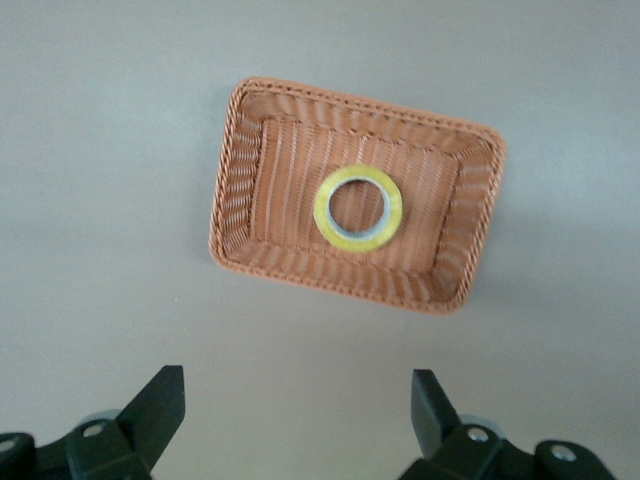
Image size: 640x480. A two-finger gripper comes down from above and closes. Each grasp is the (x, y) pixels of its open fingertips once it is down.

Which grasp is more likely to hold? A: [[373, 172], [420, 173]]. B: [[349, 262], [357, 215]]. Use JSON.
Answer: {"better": "B", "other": "finger_hits_object"}

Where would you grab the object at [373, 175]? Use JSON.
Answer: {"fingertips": [[314, 231], [341, 215]]}

